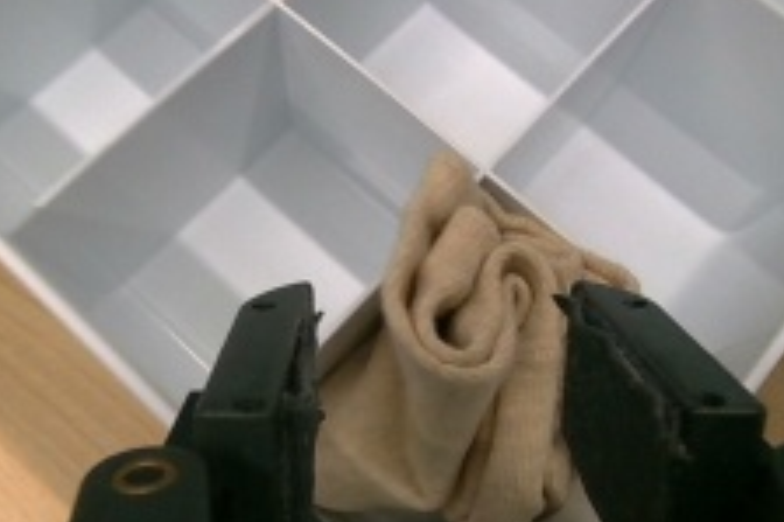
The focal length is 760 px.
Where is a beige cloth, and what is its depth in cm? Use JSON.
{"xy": [442, 439], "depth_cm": 13.3}
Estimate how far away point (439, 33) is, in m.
0.234
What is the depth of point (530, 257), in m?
0.141
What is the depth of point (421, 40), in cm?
23.3
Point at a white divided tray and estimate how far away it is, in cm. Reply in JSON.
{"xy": [257, 64], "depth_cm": 18.3}
